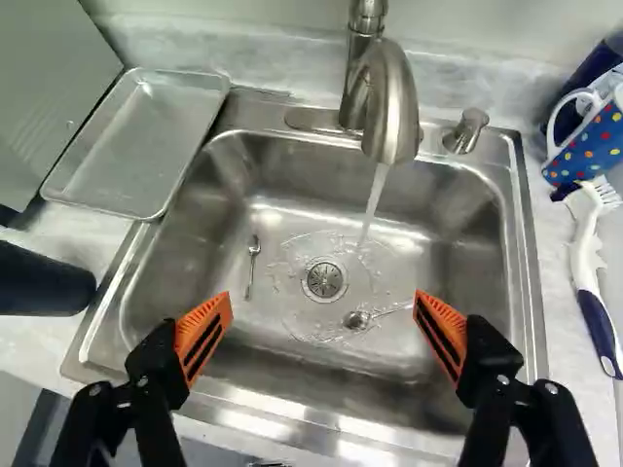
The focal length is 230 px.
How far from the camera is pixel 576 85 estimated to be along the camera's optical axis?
312mm

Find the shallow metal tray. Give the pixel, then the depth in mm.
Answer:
[126,146], 423 mm

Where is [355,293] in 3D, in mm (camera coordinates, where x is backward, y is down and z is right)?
(-541, 112, 81)

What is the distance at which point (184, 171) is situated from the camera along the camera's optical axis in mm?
384

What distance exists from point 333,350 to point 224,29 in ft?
2.117

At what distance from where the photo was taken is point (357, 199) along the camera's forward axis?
1.746 ft

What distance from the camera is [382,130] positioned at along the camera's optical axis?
0.645 feet

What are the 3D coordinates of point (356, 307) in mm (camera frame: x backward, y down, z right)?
(-528, 143, 81)

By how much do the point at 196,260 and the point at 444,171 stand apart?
1.645 ft

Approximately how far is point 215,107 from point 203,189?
15.8cm

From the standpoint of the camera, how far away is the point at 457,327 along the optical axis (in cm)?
13.2

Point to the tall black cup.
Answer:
[38,281]

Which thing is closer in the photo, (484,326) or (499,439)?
(499,439)

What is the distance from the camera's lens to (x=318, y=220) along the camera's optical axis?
58.4cm

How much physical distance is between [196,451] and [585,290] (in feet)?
4.139

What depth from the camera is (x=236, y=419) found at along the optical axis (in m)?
0.277

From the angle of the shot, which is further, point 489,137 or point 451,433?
point 489,137

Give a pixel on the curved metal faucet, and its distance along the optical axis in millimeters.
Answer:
(392, 110), 189 millimeters

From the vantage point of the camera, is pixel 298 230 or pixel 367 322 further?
pixel 298 230

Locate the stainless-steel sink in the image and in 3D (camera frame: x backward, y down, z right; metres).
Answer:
[528, 263], at (-0.346, 0.026, 0.313)

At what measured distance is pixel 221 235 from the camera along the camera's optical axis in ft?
1.755
